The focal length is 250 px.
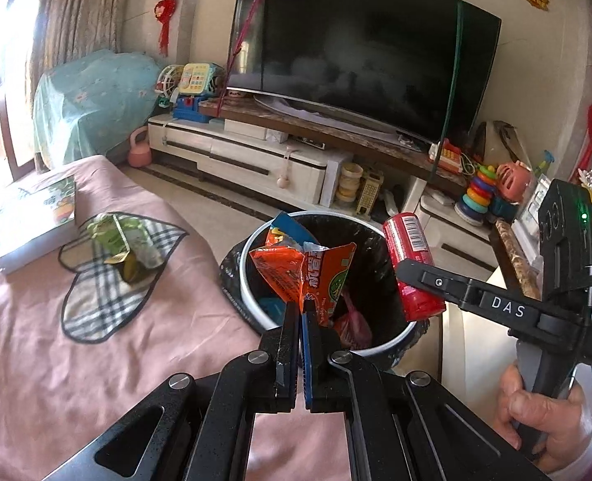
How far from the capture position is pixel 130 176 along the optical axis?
129.4cm

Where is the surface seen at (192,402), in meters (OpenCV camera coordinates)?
(-0.031, 0.048, 0.061)

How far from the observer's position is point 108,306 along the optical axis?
20.2cm

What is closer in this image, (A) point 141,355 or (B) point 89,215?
(A) point 141,355

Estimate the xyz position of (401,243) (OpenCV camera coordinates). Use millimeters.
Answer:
(85, 3, 195)

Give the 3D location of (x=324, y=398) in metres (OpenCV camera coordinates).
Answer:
(0.009, 0.047, 0.065)

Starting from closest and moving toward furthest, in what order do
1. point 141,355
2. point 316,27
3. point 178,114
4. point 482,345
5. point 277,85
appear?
point 141,355 < point 482,345 < point 316,27 < point 277,85 < point 178,114

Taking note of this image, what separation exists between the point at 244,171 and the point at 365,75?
2.346 ft

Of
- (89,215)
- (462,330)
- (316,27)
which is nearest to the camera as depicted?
(89,215)

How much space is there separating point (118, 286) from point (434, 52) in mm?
1181

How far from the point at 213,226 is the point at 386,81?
977mm

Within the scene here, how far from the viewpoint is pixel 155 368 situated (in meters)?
0.171

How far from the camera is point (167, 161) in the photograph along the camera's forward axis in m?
1.402

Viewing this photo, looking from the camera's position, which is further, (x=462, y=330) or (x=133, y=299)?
(x=462, y=330)

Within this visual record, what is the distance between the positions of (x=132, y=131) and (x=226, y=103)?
2.188 feet

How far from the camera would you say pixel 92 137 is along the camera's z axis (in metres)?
0.987

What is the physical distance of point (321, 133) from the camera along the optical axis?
36.74 inches

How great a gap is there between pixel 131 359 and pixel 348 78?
1.176 meters

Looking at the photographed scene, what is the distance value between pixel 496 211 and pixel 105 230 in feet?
3.735

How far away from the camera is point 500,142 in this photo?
2.640 ft

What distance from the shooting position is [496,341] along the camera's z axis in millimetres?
498

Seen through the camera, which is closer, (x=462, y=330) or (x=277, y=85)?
(x=462, y=330)

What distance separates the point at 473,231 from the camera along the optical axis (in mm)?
825
